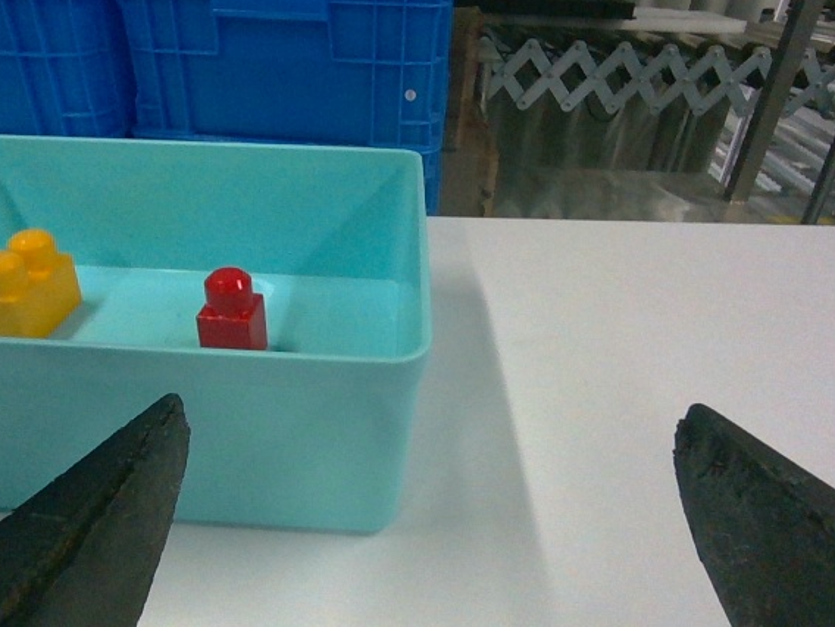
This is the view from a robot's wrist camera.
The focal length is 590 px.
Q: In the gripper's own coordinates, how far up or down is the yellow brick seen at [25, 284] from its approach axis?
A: Down 9.9 centimetres
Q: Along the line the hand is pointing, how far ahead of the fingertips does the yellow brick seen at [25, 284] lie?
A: ~21.7 centimetres
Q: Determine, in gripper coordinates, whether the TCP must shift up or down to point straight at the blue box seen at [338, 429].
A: Down
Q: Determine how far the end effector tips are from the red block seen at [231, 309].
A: ~23.8 centimetres
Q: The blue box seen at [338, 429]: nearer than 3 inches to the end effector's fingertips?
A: No
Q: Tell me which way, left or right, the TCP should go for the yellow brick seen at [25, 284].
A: Left
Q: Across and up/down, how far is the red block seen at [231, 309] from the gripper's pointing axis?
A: Left 9.1 centimetres, down 10.1 centimetres
